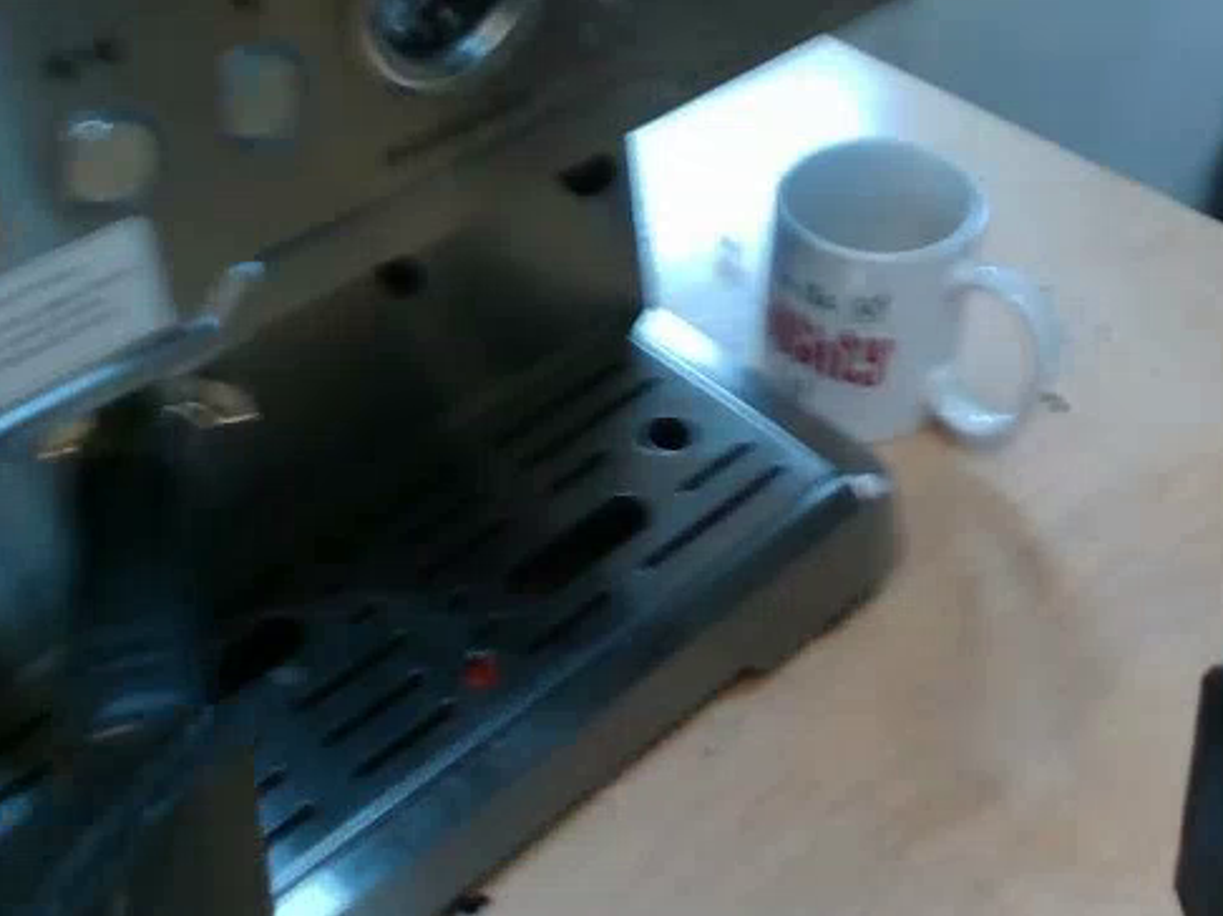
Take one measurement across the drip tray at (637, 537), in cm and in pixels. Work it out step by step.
True size: about 11.4 cm
Edges: (383, 509), (602, 782)
Apparent size = sqrt((602 - 383)^2 + (782 - 509)^2) = 350 px
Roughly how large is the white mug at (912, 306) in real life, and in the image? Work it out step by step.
True size: about 11.2 cm
Edges: (912, 144), (912, 431)
Apparent size = 431 - 144 = 287 px
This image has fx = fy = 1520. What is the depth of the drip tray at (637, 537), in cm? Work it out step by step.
Depth = focal length * true size / apparent size = 1520 * 11.4 / 350 = 49.5 cm
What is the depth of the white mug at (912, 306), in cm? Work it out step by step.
Depth = focal length * true size / apparent size = 1520 * 11.2 / 287 = 59.3 cm
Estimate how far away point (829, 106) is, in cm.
79.2
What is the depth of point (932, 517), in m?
0.579
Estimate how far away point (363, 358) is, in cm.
47.9
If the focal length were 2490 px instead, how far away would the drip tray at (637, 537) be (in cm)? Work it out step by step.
Depth = focal length * true size / apparent size = 2490 * 11.4 / 350 = 81.1 cm
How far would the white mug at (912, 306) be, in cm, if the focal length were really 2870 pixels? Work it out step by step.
Depth = focal length * true size / apparent size = 2870 * 11.2 / 287 = 112.0 cm
